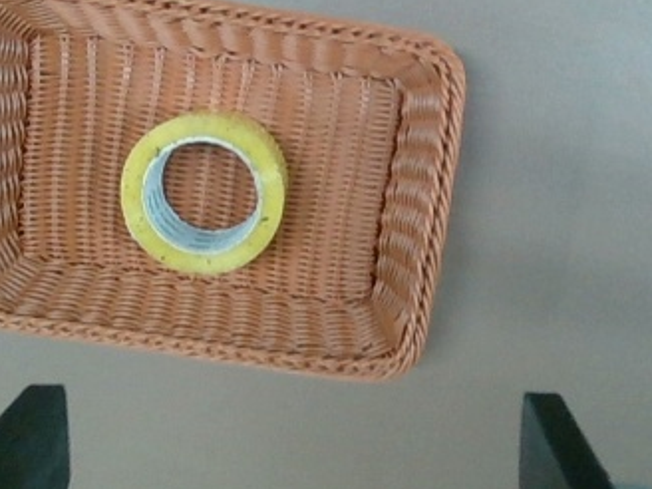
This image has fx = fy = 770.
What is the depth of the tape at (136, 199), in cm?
53.0
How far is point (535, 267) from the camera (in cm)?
59.9
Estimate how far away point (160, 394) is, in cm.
60.8
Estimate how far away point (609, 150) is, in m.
0.588
